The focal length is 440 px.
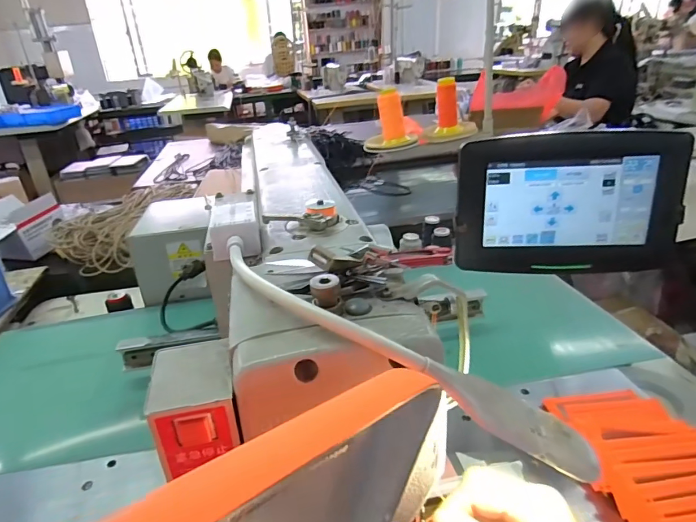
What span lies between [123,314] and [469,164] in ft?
2.064

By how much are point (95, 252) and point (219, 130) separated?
1.111 meters

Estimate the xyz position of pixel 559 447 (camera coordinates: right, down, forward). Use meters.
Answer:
(0.110, 0.098, 0.238)

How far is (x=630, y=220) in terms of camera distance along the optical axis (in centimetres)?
44.3

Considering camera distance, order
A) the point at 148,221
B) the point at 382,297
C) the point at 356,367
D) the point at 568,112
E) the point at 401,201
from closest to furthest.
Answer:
the point at 356,367
the point at 382,297
the point at 148,221
the point at 401,201
the point at 568,112

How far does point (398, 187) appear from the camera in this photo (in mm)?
1387

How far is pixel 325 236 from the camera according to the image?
1.132 feet

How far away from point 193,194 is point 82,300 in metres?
0.471

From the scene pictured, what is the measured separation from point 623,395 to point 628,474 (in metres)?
0.135

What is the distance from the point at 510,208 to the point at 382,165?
3.558 feet

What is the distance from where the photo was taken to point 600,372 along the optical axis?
579mm

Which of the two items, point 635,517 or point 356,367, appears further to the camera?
point 635,517

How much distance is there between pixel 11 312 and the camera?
83.9 centimetres

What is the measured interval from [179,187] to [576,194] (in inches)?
46.76

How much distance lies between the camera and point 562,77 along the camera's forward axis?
131.4 centimetres

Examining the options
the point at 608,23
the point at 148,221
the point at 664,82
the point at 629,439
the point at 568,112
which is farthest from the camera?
the point at 664,82

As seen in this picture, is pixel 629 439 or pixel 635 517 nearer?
pixel 635 517

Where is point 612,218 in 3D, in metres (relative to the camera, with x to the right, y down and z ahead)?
(0.257, -0.041, 0.445)

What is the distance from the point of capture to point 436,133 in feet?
3.206

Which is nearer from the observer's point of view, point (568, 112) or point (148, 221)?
point (148, 221)

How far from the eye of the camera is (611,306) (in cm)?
118.1

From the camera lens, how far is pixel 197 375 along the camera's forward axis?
0.228m

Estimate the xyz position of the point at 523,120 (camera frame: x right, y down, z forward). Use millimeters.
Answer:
(513, -415, 1320)
